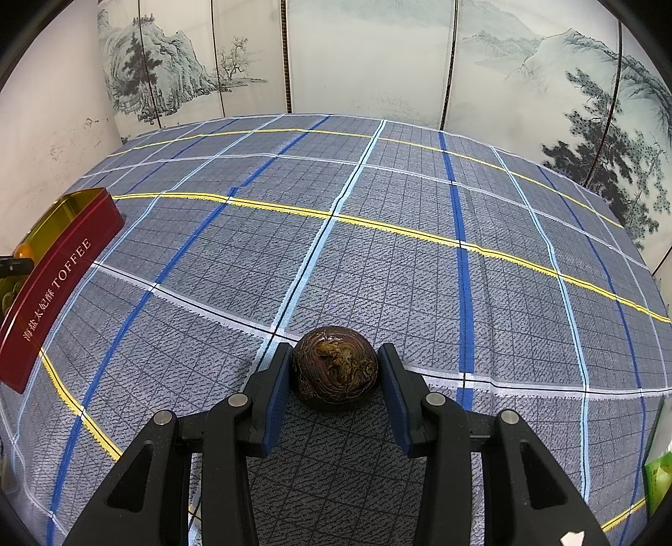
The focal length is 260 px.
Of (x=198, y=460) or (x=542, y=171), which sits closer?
(x=198, y=460)

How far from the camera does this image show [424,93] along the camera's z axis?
560 millimetres

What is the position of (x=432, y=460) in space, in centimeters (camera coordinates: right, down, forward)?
(2.6, 4.6, 5.3)

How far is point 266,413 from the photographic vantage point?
0.232 ft

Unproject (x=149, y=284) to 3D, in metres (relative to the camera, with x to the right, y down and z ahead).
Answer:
(-0.137, -0.001, 0.157)

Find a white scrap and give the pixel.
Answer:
(571, 537)

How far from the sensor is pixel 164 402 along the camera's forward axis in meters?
0.106

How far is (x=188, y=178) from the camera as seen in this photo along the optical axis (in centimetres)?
26.5

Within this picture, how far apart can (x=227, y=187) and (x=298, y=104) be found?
2.190ft

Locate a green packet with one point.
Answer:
(660, 479)

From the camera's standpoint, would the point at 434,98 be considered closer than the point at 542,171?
No

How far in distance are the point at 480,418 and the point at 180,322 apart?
16.1 centimetres

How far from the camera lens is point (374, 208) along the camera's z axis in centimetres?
20.7

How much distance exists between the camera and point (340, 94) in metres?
0.637

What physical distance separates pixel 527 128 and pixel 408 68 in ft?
1.240

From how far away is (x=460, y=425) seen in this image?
0.061 m

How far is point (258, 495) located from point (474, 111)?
861 millimetres

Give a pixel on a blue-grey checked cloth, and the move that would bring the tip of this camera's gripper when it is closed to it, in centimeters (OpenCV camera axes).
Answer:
(378, 251), offset (2.9, -5.9, 4.5)

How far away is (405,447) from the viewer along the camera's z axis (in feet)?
0.208

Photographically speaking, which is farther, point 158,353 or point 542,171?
point 542,171
